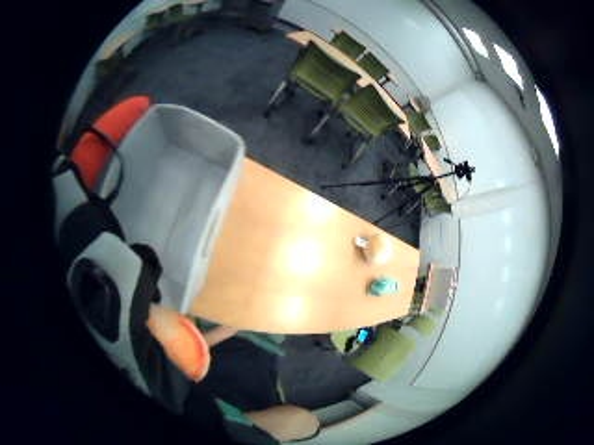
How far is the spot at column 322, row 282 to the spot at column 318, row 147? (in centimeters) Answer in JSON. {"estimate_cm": 161}
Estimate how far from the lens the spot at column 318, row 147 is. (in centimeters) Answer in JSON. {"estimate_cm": 163}
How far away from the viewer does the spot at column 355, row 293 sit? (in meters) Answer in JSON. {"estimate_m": 0.50}
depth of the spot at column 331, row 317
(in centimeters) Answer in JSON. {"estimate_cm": 43}
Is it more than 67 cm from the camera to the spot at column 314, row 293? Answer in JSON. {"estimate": false}
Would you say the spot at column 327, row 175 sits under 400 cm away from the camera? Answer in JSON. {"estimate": true}
